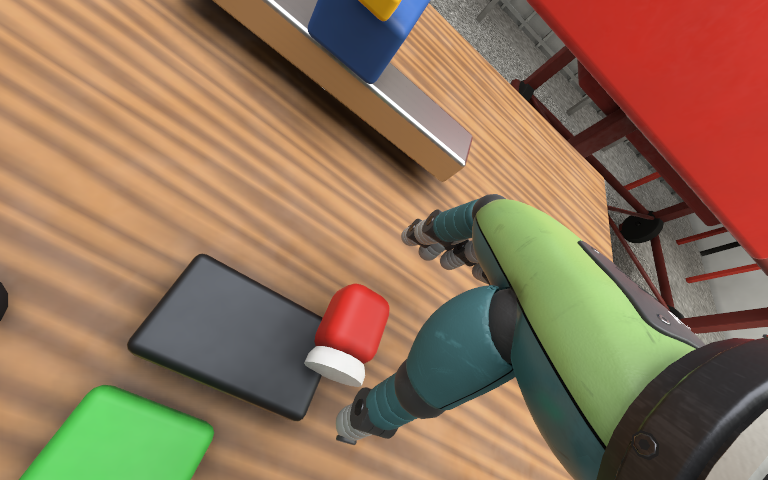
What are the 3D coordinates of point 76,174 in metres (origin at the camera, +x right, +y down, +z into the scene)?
(-0.178, -0.038, 0.187)

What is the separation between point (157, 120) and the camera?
0.22 m

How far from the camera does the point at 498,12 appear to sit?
9.103ft

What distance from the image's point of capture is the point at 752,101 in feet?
2.64

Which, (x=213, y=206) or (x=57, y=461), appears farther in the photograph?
(x=213, y=206)

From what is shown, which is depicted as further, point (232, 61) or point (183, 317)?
point (232, 61)

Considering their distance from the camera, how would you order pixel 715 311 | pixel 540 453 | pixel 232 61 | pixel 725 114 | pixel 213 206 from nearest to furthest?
pixel 213 206 → pixel 232 61 → pixel 540 453 → pixel 725 114 → pixel 715 311

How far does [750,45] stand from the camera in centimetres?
72.6

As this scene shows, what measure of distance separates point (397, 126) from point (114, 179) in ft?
0.68

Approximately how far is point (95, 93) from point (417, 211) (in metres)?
0.26

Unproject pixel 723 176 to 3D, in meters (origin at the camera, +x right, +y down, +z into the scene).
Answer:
(1.013, -0.189, 0.964)

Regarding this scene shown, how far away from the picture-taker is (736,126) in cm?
85.5

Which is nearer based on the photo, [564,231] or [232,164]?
[564,231]

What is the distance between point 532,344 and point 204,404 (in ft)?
0.60

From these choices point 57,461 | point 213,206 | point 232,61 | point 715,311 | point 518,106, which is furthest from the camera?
point 715,311

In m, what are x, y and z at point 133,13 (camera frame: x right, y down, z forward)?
(-0.186, -0.168, 0.240)

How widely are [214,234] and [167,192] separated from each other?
39 millimetres

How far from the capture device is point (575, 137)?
3.954 feet

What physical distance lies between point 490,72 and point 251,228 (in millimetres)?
490

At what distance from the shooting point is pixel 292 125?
28.1cm

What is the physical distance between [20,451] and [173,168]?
160 mm

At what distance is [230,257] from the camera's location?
21.5 centimetres

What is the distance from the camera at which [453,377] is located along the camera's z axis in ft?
0.33
